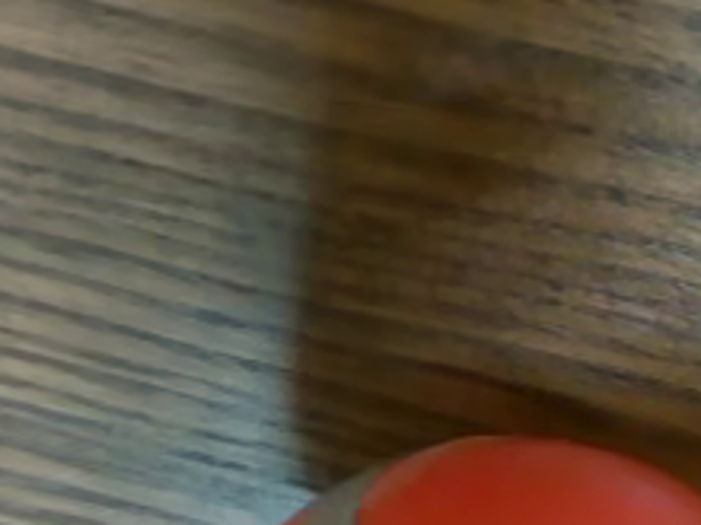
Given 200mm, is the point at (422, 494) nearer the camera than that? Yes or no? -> Yes
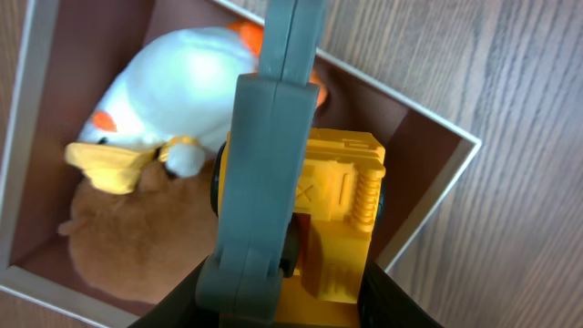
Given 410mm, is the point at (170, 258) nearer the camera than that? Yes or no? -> Yes
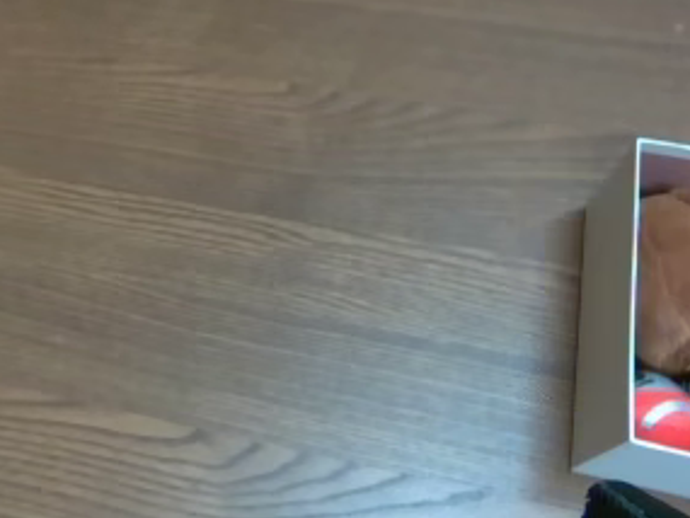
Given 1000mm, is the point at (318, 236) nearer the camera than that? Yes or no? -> Yes
